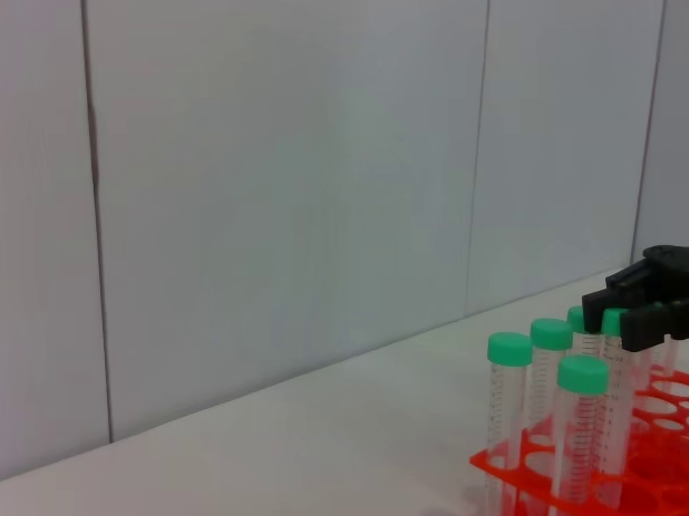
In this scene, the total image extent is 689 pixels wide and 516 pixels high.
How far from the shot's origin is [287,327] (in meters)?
0.55

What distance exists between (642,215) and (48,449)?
79.4 cm

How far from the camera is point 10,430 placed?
1.359ft

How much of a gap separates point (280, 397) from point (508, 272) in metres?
0.34

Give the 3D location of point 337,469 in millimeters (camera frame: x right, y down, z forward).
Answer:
(-5, 133, 428)

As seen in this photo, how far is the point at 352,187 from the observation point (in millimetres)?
558

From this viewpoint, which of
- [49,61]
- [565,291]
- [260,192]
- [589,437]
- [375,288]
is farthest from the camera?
[565,291]

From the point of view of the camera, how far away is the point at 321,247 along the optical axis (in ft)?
1.81

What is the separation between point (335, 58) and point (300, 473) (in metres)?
0.30

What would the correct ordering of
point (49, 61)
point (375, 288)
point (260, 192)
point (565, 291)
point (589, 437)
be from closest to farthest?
point (589, 437) < point (49, 61) < point (260, 192) < point (375, 288) < point (565, 291)

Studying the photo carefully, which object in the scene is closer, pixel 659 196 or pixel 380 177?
pixel 380 177

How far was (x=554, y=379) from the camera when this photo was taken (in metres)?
0.35

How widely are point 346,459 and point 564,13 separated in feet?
1.68

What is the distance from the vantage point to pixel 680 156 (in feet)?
2.90

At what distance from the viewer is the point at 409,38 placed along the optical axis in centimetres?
56.3

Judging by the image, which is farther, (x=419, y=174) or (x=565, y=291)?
(x=565, y=291)

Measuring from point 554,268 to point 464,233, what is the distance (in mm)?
193

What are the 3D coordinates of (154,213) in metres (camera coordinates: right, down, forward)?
(-0.124, -0.029, 0.444)

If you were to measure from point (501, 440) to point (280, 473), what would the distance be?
0.497 ft

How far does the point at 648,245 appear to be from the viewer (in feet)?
3.06

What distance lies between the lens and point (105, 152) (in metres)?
0.41

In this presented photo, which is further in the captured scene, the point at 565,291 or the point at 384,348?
the point at 565,291

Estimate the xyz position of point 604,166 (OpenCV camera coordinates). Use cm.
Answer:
(31.5, -11.1, 83.4)
